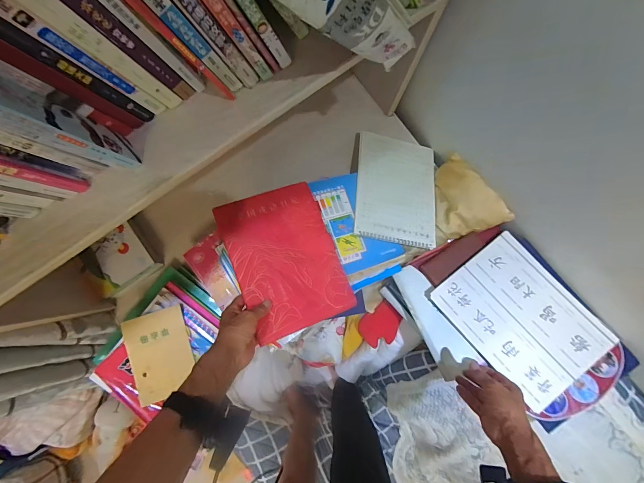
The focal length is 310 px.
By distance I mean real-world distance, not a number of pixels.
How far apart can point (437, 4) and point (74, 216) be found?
58.1 cm

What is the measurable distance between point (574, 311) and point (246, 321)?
64.9cm

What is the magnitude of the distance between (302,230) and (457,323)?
1.260 feet

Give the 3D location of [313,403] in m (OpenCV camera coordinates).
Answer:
(-0.034, 0.632, 1.224)

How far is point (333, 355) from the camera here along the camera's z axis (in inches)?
39.23

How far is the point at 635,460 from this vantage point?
62.2 centimetres

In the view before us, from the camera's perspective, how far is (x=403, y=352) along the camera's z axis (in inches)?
35.61

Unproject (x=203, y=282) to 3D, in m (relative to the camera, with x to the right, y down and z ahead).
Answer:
(-0.273, 0.095, 0.724)

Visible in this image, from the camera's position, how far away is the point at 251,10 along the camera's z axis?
33.0cm

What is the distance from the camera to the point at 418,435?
1.085 m

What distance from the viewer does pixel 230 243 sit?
60.3 centimetres

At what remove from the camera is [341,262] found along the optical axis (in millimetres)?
661

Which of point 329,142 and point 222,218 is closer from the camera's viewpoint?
point 222,218

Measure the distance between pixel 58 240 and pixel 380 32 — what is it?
469 millimetres

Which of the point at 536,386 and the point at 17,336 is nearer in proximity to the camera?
the point at 17,336

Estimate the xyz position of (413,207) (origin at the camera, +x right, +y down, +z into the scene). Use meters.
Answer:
(0.206, -0.077, 0.706)

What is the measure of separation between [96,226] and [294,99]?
12.44 inches

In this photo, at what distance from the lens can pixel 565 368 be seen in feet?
2.020

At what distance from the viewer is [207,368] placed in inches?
17.34

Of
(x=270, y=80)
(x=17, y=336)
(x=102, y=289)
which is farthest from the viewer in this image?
(x=102, y=289)

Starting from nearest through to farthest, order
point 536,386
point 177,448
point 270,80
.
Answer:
point 177,448, point 270,80, point 536,386

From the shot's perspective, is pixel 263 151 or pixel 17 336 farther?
pixel 263 151

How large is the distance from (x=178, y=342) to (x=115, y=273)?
0.719 feet
